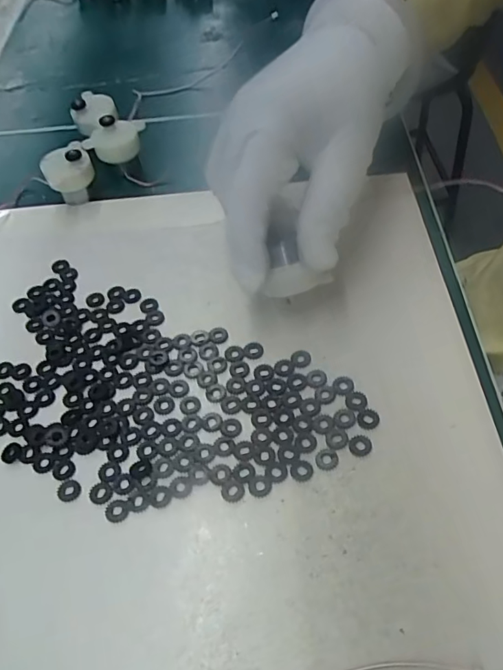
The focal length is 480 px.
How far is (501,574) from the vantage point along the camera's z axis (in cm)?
17.9

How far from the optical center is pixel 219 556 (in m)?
0.197

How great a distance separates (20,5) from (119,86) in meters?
0.198

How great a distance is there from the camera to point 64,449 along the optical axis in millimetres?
235

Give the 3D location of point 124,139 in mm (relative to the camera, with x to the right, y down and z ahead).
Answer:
(-87, -129, 357)

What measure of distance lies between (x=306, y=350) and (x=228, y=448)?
0.230 ft

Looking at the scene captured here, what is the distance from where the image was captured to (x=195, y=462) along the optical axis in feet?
0.738

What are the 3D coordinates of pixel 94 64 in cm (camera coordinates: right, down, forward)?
(-13.8, -23.2, 47.3)

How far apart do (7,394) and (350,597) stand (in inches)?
7.89

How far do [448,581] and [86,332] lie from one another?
22.5 centimetres

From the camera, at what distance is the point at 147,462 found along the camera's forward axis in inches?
8.90

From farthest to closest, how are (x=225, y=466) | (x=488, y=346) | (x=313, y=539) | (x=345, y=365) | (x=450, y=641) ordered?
(x=488, y=346) → (x=345, y=365) → (x=225, y=466) → (x=313, y=539) → (x=450, y=641)

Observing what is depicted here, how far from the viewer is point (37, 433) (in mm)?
240

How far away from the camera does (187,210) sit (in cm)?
34.2

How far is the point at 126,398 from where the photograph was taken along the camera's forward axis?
25.2cm

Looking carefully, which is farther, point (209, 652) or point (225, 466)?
point (225, 466)

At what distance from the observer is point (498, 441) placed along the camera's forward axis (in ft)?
0.723

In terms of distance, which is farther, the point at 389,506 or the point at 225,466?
the point at 225,466

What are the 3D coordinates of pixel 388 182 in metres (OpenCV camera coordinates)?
(0.094, -0.100, 0.345)

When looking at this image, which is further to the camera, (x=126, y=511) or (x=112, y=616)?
(x=126, y=511)

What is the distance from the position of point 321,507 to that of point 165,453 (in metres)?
0.079

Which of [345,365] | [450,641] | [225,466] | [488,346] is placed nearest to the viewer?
[450,641]

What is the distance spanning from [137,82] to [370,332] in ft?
1.062
